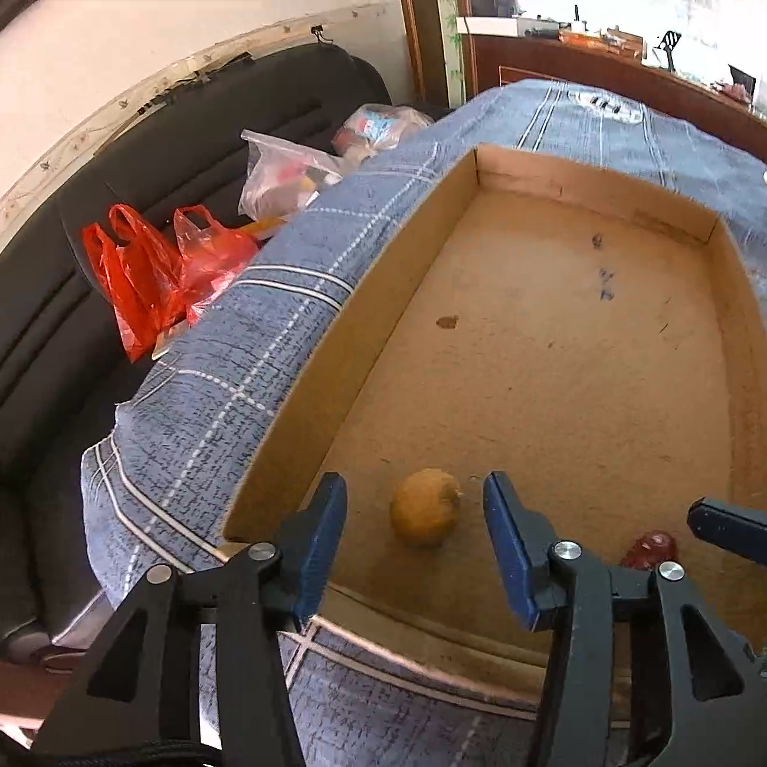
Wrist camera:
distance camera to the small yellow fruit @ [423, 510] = 12 centimetres.
